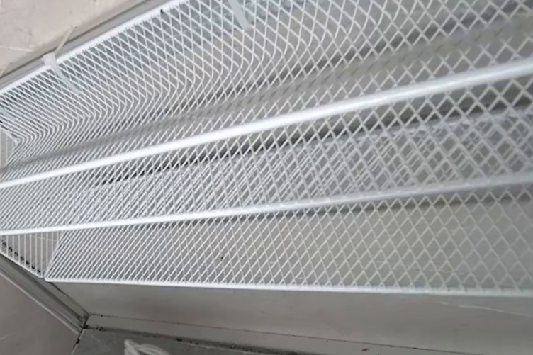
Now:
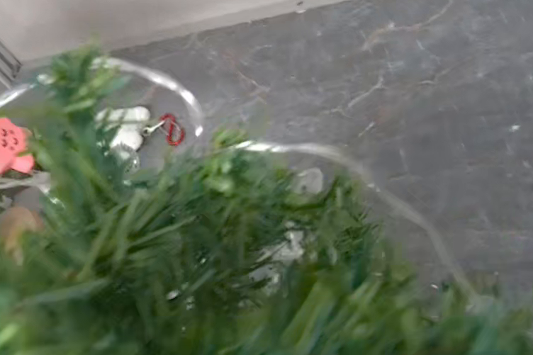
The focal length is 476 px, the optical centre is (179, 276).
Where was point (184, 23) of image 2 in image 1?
[247, 337]
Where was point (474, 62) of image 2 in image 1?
out of view
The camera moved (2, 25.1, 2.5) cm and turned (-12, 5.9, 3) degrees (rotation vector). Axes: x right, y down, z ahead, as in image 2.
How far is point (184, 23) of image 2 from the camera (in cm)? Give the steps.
Same point in image 1: (247, 337)
Lens distortion: small, but non-square pixels can throw off triangulation
Depth ≈ 63.3 cm
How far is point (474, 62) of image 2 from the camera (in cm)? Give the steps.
Same point in image 1: out of view, so can't triangulate
Depth ≈ 41.0 cm
